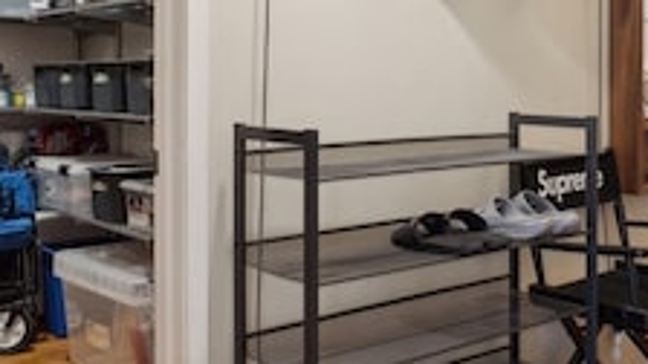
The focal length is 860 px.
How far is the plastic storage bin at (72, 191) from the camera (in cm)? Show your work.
Edges: (35, 167), (108, 167)
Physical span parallel to the image plane ≈ 31.4 cm
Span in pixels = 108 - 35 = 73 px
Distance from the camera = focal length × physical span / span in pixels = 860 × 31.4 / 73 = 369.9 cm
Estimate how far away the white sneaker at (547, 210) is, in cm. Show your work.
Edges: (514, 197), (579, 230)
Physical span parallel to the image plane ≈ 20.1 cm
Span in pixels = √((579 - 514)² + (230 - 197)²) = 73 px
Distance from the camera = focal length × physical span / span in pixels = 860 × 20.1 / 73 = 236.8 cm
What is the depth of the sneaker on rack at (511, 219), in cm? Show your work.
Edges: (475, 212), (548, 227)
Physical span parallel to the image plane ≈ 19.4 cm
Span in pixels = √((548 - 475)² + (227 - 212)²) = 75 px
Distance from the camera = focal length × physical span / span in pixels = 860 × 19.4 / 75 = 222.5 cm
